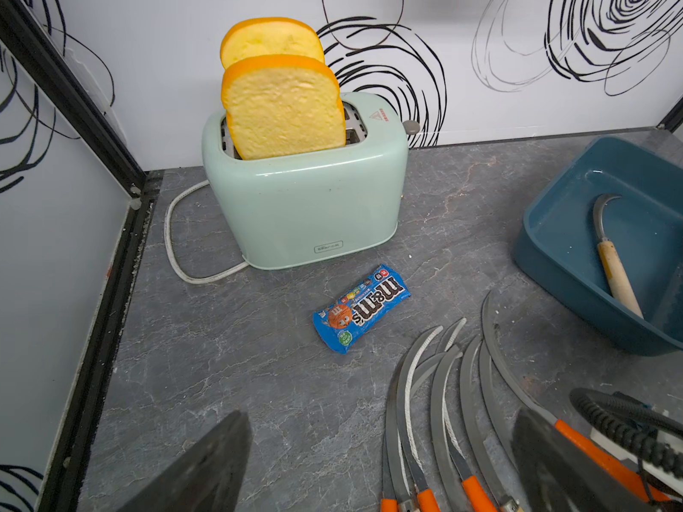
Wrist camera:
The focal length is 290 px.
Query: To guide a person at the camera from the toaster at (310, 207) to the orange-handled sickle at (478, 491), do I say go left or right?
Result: Right
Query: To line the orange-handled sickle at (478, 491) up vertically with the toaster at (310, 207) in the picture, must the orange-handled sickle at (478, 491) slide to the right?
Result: No
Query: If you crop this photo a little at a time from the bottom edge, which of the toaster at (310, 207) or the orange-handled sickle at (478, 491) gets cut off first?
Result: The orange-handled sickle
